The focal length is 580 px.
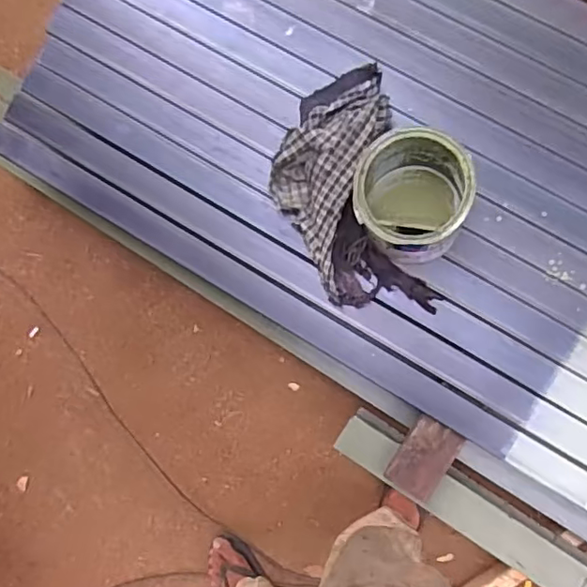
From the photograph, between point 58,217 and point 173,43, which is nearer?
point 173,43

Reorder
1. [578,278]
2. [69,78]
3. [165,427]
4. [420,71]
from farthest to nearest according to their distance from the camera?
[165,427]
[69,78]
[420,71]
[578,278]

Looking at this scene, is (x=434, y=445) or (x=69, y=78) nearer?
(x=434, y=445)

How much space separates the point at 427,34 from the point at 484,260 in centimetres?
41.6

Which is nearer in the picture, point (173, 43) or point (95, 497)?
point (173, 43)

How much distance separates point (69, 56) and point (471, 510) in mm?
1143

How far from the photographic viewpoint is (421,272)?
989 mm

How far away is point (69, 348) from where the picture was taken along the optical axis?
141.4 centimetres

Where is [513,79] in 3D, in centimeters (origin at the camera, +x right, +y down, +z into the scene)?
(39.6, -38.1, 106.9)

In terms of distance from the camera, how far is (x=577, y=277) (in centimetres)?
95.0

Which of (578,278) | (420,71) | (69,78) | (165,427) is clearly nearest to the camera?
(578,278)

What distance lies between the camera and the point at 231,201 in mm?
1110

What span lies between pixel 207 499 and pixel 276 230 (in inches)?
26.12

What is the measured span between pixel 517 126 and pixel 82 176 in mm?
842

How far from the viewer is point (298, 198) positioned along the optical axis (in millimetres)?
1033

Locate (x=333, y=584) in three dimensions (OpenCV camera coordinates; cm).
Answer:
(4.8, 34.7, 66.8)

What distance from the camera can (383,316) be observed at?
1.015 meters

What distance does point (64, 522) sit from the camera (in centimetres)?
138.3

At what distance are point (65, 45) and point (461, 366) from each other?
0.960 m

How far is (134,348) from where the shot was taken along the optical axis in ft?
4.542

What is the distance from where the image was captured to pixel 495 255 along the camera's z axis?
38.85 inches

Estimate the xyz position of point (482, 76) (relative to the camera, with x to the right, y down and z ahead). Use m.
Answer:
(0.341, -0.387, 1.073)

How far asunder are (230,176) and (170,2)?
0.349 metres
